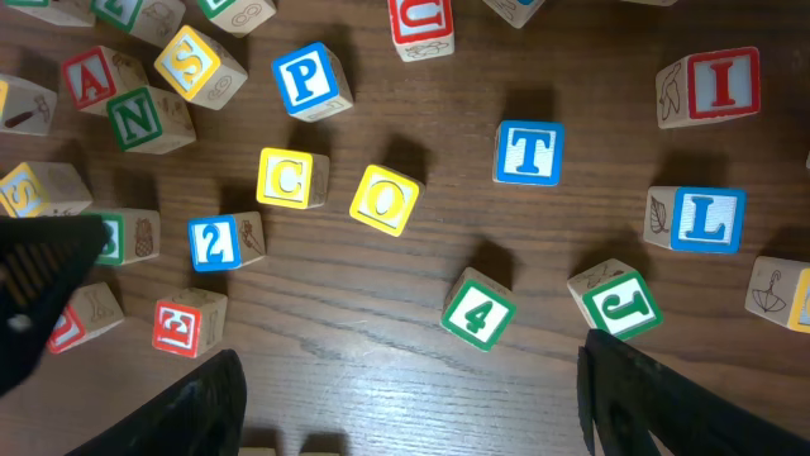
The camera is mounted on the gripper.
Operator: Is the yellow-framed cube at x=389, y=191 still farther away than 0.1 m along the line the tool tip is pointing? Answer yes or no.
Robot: yes
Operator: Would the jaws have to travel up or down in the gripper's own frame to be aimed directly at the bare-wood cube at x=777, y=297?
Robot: down
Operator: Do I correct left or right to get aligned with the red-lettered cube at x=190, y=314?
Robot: left
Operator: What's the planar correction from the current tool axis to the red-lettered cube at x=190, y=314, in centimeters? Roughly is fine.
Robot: 12 cm left, then 7 cm down
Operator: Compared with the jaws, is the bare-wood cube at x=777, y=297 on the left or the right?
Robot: right
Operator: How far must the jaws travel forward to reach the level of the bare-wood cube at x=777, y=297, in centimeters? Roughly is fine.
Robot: 10 cm
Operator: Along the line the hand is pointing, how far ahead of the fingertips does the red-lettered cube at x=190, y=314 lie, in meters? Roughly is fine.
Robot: 0.12 m
